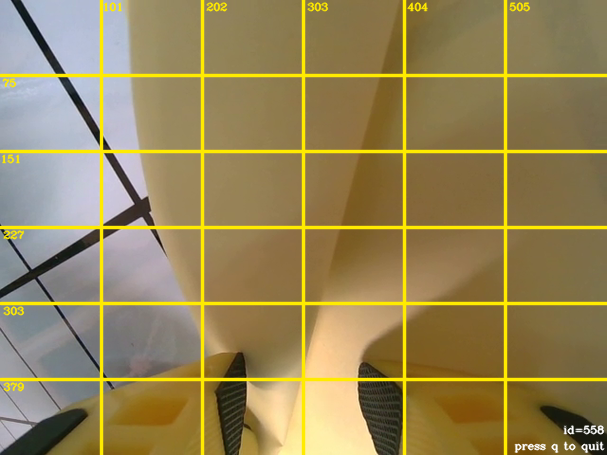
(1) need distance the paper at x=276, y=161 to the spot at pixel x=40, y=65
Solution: 3.0 inches.
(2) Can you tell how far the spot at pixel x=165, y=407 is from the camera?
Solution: 2.7 inches.
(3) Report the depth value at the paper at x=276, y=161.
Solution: 2.9 inches.
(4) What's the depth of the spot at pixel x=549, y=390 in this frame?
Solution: 2.7 inches.
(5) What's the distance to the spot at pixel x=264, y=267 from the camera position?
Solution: 3.5 inches.
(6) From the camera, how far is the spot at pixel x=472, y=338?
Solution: 2.8 inches.
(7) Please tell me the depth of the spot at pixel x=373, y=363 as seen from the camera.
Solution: 3.3 inches.
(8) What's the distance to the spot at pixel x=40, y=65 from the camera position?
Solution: 3.9 inches.
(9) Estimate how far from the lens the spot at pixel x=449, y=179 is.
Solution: 2.4 inches.
